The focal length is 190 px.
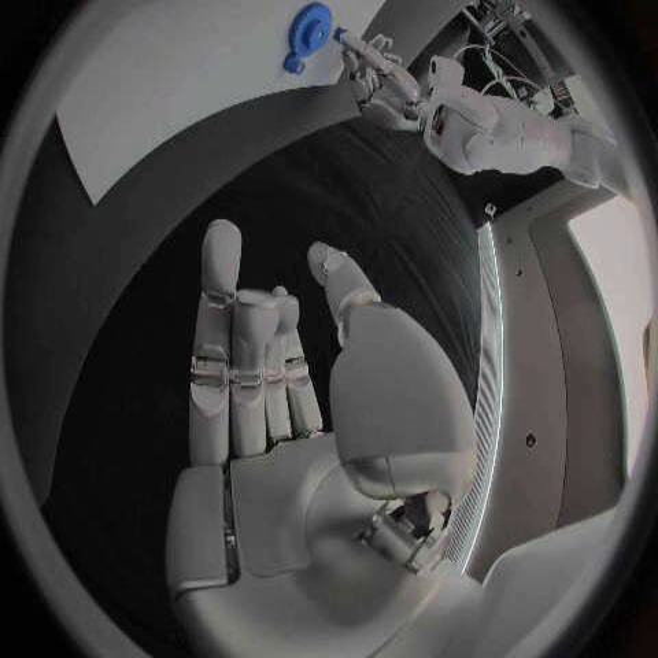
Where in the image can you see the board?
(163,98)

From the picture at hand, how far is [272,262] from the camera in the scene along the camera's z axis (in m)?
0.590

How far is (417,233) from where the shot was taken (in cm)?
106.7

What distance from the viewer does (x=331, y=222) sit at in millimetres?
754

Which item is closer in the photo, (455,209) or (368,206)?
(368,206)

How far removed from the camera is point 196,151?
0.471ft

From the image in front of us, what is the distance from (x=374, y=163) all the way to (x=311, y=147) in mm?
483

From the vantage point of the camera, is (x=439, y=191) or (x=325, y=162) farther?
(x=439, y=191)

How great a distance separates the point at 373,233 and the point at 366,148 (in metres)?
0.647

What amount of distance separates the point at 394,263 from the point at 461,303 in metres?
0.730

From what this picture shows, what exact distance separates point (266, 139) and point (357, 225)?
65.6cm

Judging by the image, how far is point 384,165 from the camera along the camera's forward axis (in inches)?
42.92

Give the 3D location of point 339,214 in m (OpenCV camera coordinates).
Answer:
(0.073, -0.417, 0.788)

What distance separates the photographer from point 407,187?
1169mm

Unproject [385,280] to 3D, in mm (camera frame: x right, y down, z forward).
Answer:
(291, -179, 826)

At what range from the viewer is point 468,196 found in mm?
1909

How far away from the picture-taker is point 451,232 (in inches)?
54.53

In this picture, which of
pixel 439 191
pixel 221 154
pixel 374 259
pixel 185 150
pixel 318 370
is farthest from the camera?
pixel 439 191
